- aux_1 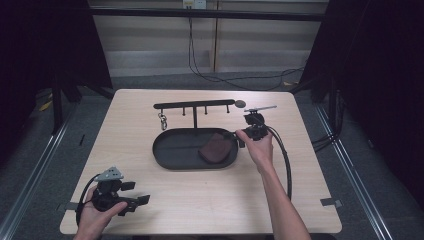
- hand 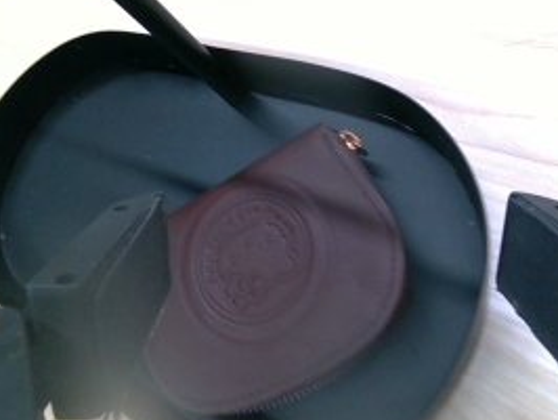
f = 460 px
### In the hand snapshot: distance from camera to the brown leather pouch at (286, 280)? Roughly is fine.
16 cm from the camera.

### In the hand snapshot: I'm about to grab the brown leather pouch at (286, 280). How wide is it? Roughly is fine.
Roughly 11 cm.

